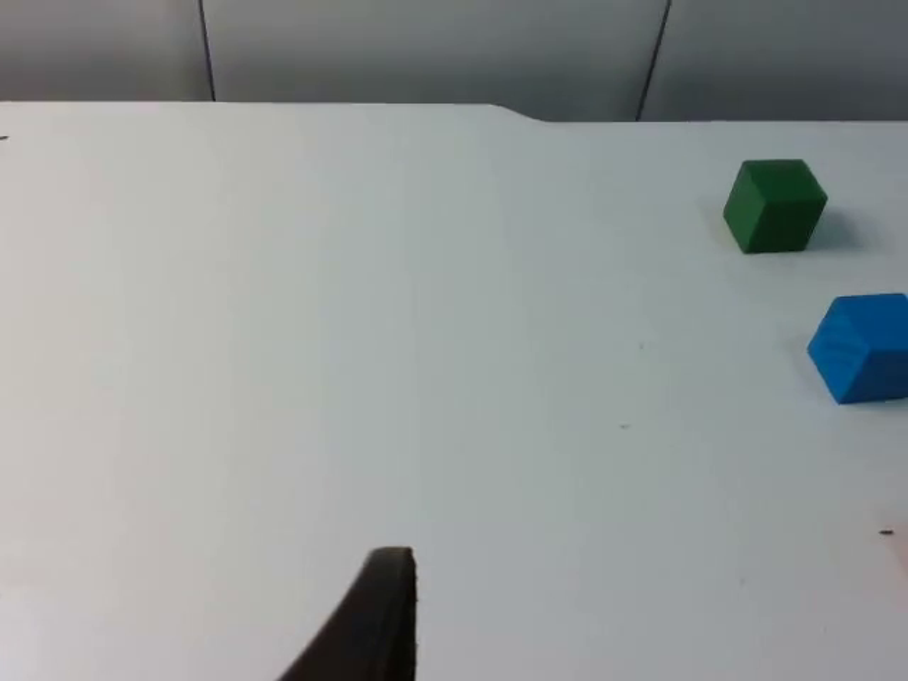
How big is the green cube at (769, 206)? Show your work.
Real size: about 7.5 cm
Endpoints: (723, 208), (825, 204)
Apparent size = sqrt((825 - 723)^2 + (208 - 204)^2) = 102 px
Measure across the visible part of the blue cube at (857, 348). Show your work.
Real size: about 7.0 cm
Endpoints: (857, 295), (857, 403)
Apparent size = 403 - 295 = 108 px
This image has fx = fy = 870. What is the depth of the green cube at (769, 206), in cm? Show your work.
Depth = focal length * real size / apparent size = 870 * 7.5 / 102 = 64.0 cm
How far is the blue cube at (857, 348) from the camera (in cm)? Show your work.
Depth = focal length * real size / apparent size = 870 * 7.0 / 108 = 56.4 cm
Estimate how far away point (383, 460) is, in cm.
51.3
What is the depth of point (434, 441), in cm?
52.5
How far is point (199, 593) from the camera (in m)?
0.451
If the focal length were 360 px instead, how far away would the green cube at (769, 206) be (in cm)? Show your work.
Depth = focal length * real size / apparent size = 360 * 7.5 / 102 = 26.5 cm
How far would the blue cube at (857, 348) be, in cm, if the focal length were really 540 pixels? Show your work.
Depth = focal length * real size / apparent size = 540 * 7.0 / 108 = 35.0 cm
